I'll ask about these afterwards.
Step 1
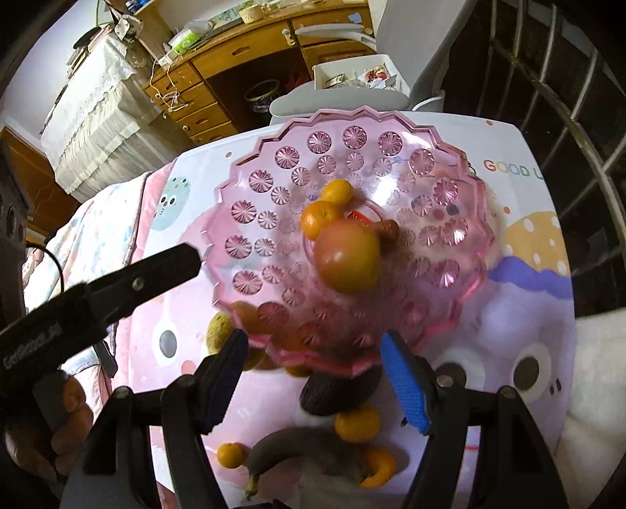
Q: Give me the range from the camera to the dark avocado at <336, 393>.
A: 0.170 meters
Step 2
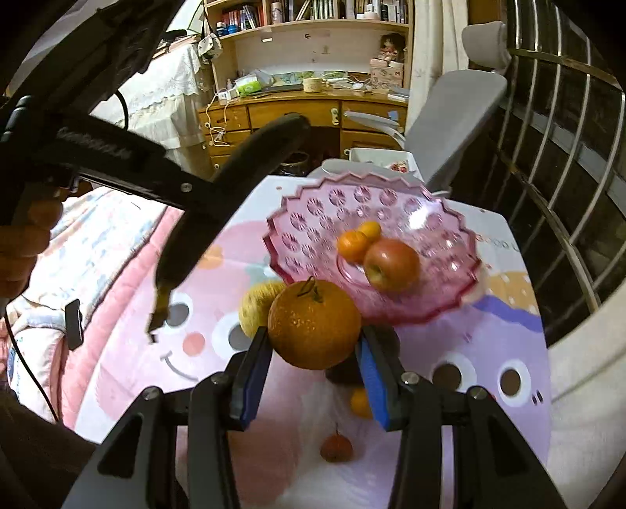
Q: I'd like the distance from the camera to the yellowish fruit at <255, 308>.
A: 0.232 meters
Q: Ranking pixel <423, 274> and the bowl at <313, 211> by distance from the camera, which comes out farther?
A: the bowl at <313, 211>
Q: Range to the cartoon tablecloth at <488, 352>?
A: 0.232 meters
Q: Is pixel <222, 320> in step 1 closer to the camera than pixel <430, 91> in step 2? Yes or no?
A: yes
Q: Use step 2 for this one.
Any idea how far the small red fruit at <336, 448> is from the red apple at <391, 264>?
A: 0.199 meters
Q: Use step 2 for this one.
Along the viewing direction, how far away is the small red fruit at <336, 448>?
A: 0.169 meters
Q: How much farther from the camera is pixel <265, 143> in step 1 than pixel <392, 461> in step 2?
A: 0.081 meters
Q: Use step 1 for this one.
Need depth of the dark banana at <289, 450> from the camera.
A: 0.183 meters
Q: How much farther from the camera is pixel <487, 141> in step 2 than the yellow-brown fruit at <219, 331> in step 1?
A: 0.390 meters
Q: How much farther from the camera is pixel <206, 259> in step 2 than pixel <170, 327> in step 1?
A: 0.062 meters
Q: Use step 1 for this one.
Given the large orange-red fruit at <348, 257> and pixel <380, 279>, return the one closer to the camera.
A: the large orange-red fruit at <348, 257>
